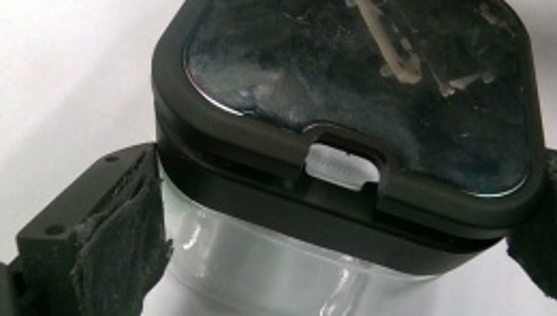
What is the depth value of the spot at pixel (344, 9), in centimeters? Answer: roughly 9.2 cm
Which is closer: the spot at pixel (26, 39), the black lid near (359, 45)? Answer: the black lid near (359, 45)
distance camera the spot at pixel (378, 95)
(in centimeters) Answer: roughly 8.1 cm
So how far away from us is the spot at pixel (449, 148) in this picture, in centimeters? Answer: roughly 8.4 cm
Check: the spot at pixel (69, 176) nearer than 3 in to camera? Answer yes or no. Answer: no
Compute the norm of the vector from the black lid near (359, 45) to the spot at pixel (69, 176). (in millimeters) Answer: roughly 118 mm
